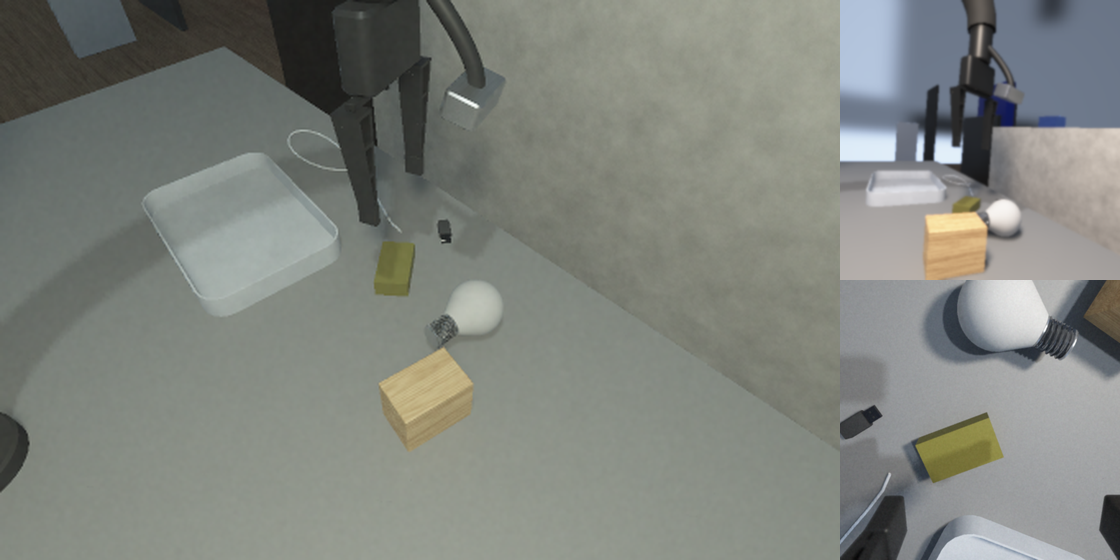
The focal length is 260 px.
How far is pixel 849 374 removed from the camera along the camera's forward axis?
8.83 inches

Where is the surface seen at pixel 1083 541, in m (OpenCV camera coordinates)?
(0.113, 0.132, 0.284)

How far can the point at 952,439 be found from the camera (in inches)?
8.77

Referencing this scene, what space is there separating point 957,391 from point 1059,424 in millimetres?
101

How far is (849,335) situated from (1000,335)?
129 mm

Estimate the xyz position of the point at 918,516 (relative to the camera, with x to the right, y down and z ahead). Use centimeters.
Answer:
(-6.2, 9.8, 26.4)

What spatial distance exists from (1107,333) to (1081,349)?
0.98 inches

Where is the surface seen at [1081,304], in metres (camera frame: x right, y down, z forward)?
(0.085, -0.098, 0.221)

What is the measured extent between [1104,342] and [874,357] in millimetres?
200

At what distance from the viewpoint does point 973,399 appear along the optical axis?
0.776ft

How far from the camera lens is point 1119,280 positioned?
0.631 ft

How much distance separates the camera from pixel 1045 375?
0.771 ft

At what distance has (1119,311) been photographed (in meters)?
0.18

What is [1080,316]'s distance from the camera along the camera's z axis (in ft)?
0.73

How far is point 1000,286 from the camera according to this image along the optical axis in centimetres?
16.2

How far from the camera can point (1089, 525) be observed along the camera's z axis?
0.28m

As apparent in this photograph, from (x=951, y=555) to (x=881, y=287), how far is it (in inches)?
10.22
